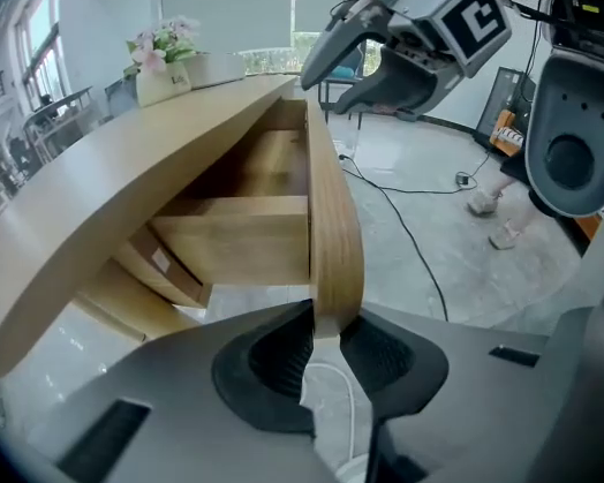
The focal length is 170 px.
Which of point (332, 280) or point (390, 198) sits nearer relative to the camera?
point (332, 280)

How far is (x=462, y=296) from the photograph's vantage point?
42.7 centimetres

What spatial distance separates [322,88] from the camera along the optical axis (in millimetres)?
1526

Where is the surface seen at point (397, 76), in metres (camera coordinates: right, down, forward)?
(0.084, -0.150, 0.102)

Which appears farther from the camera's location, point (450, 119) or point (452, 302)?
point (450, 119)

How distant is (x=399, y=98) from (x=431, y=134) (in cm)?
206.8

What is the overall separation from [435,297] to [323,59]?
0.621 meters

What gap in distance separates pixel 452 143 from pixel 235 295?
2.221 m

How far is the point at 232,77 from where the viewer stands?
0.379 metres

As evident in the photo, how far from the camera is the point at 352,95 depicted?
14.7 centimetres

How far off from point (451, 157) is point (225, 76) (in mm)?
1625

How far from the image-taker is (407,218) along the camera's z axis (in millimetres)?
641

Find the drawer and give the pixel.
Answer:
(242,233)

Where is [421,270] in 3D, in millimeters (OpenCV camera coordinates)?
(390, 106, 500)

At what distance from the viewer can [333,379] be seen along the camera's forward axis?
35.3 centimetres

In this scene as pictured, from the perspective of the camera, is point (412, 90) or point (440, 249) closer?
point (412, 90)

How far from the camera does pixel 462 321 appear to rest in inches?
15.16

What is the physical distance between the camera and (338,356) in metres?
0.386
